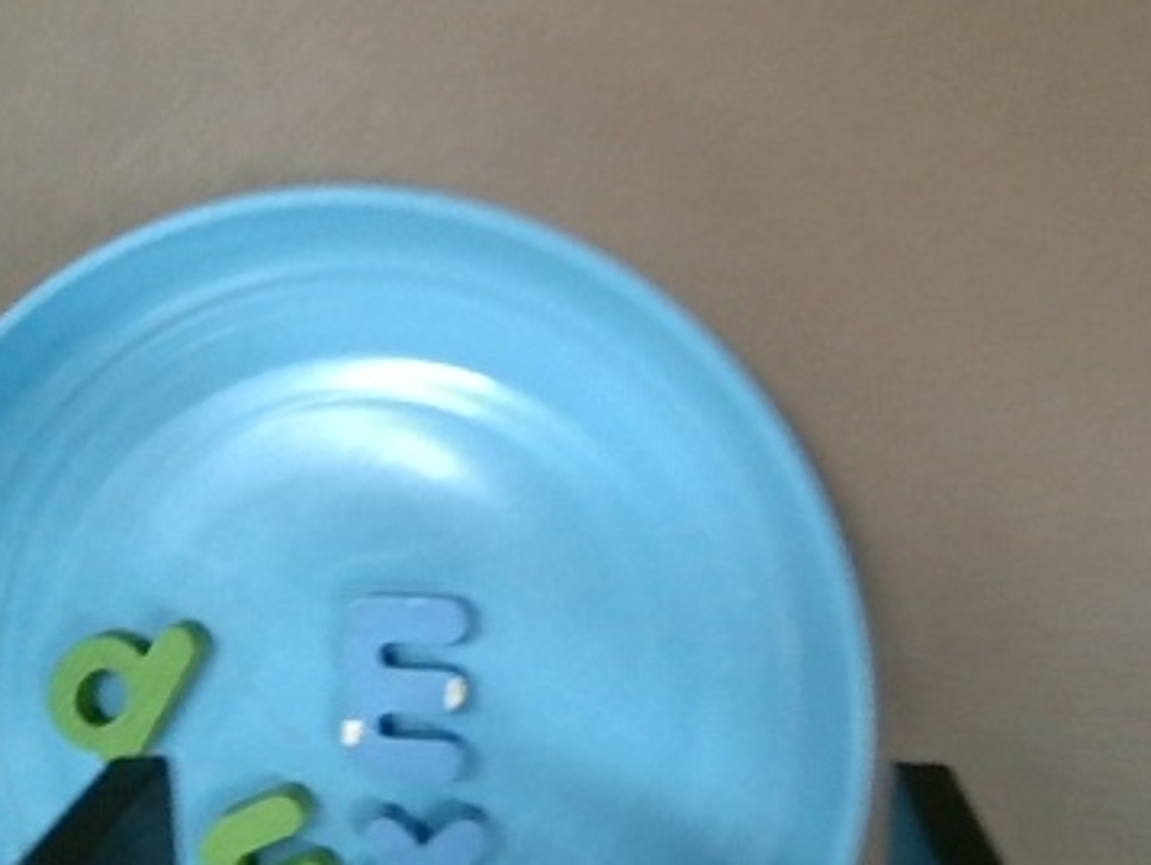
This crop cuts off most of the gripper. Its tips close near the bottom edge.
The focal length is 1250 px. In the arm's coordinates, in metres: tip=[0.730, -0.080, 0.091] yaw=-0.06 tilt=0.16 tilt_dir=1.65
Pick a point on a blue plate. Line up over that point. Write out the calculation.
Blue plate: at (377, 416)
Spot straight below the gripper: (569, 703)
Error right in the image: about -0.039 m
Error up in the image: about 0.058 m
Image right, in the arm's axes = (cos(yaw), sin(yaw)) = (cos(-0.06), sin(-0.06)) = (0.998, -0.060)
Image up, in the arm's axes = (-sin(yaw), cos(yaw)) = (0.060, 0.998)
Move = error right * image right + error up * image up = -0.039 * (0.998, -0.060) + 0.058 * (0.060, 0.998) = (-0.035, 0.060) m
Goal = tip + move = (0.730, -0.080) + (-0.035, 0.060) = (0.695, -0.020) m
Distance to move = sqrt((-0.035)^2 + 0.060^2) = 0.069 m
Lined up before moving (within 0.02 m)? 0.069 >= 0.02, so no
